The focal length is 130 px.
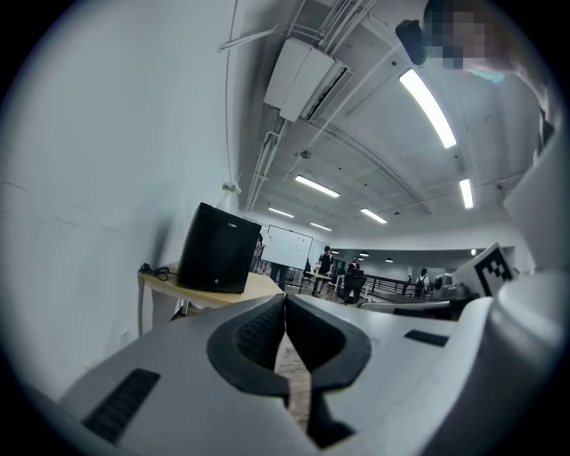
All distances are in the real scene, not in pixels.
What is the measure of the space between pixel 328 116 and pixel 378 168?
1.733m

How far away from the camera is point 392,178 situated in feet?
9.009

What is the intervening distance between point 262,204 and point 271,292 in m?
4.671

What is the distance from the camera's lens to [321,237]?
5.468 m

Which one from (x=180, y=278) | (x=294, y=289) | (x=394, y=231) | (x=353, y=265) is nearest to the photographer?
(x=180, y=278)

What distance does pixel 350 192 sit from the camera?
432.3 cm

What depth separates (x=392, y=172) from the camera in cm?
249.4

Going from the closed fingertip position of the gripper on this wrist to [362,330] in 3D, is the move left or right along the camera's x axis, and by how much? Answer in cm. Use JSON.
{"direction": "right", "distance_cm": 2.8}

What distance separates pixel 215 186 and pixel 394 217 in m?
6.086

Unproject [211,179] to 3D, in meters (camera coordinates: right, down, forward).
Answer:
(-0.846, -0.564, 1.393)

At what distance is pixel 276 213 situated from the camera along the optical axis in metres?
5.460

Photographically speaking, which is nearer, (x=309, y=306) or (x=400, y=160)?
(x=309, y=306)

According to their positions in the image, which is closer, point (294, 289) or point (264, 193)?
point (294, 289)

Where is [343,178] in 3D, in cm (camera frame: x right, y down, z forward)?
(175.1, -149.0, 371.6)

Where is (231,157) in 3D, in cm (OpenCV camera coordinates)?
(-80.7, -106.9, 180.9)

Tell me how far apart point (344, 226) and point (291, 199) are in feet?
8.421

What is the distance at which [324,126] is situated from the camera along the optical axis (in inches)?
66.89

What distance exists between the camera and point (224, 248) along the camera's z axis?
0.759 m

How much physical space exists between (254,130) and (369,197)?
4.106 metres

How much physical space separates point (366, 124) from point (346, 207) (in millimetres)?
3709

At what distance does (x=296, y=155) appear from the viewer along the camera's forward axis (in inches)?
130.08

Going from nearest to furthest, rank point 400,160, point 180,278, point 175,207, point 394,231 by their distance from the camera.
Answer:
1. point 180,278
2. point 175,207
3. point 400,160
4. point 394,231

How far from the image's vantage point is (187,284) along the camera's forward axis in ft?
2.035

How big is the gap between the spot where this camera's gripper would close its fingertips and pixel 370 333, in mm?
72

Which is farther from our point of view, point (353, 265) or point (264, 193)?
point (264, 193)

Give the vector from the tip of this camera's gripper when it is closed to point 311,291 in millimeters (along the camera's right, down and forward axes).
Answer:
(897, 2131, 4212)

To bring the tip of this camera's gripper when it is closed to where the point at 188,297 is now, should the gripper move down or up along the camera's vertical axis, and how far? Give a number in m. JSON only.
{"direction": "down", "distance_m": 0.329}
